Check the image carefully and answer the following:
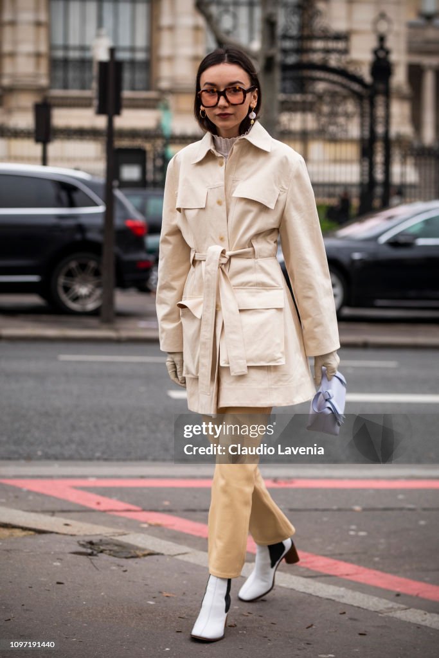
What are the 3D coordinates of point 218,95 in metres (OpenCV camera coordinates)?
(0.00, -0.76, 3.91)

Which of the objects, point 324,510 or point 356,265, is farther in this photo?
point 356,265

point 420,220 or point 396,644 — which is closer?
point 396,644

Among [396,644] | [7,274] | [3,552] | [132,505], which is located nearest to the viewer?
[396,644]

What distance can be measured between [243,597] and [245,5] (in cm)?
3197

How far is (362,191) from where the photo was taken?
946 inches

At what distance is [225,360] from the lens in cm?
385

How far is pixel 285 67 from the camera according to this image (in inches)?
851

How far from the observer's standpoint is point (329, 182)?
2795cm

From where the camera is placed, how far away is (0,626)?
3.88 metres

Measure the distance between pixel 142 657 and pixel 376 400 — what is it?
5.69 metres

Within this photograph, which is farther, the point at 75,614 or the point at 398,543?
the point at 398,543

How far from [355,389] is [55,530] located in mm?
4972

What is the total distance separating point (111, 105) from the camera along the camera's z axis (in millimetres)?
13375

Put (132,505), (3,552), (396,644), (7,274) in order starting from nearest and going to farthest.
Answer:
(396,644) → (3,552) → (132,505) → (7,274)

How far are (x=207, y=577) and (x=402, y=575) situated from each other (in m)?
0.79

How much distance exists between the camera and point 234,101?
3.91 meters

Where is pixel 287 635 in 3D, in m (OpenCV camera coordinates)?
(0.23, 1.01, 3.99)

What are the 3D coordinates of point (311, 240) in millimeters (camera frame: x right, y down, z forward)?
(303, -294, 3980)

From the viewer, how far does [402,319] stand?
15.9 m

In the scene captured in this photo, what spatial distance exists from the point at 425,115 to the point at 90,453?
180 feet

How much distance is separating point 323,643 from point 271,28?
50.7ft

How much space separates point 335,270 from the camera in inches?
581
